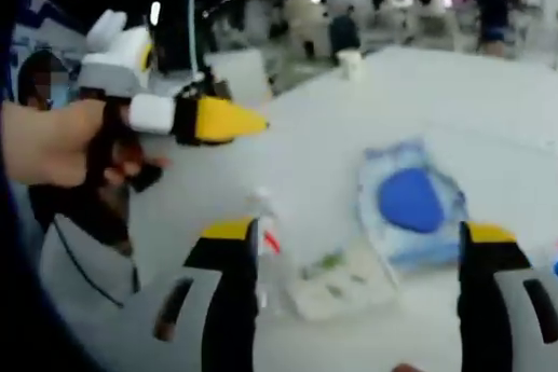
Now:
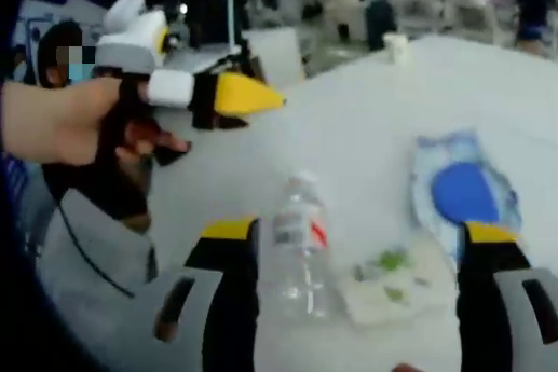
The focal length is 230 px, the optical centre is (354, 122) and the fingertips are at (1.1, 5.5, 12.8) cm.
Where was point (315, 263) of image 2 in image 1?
[268, 267]
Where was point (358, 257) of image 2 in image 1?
[306, 260]
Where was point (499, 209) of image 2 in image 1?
[445, 210]
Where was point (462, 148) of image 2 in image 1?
[408, 155]
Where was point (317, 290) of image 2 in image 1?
[269, 290]
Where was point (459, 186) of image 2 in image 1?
[404, 191]
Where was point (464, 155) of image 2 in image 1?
[410, 162]
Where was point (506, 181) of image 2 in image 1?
[454, 183]
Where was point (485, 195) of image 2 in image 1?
[430, 198]
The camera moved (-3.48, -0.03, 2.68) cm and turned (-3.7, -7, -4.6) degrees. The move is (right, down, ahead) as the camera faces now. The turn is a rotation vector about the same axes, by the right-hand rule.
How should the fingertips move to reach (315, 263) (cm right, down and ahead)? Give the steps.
In image 1: (268, 267)
Lens distortion: too large to triangulate
Depth ≈ 16.2 cm
Right of the camera ≈ -3.3 cm
Down from the camera ≈ 11.7 cm
From the fingertips = (right, down, depth) - fingertips = (-3.3, 11.7, 16.2) - (1.1, 5.5, 12.8) = (-4.4, 6.2, 3.4) cm
Would closing now pinch that exact spot? no
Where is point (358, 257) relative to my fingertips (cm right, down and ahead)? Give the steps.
In image 1: (306, 260)
Lens distortion: too large to triangulate
Depth ≈ 20.3 cm
Right of the camera ≈ 0.4 cm
Down from the camera ≈ 13.6 cm
From the fingertips = (right, down, depth) - fingertips = (0.4, 13.6, 20.3) - (1.1, 5.5, 12.8) = (-0.7, 8.1, 7.5) cm
Would closing now pinch that exact spot? no
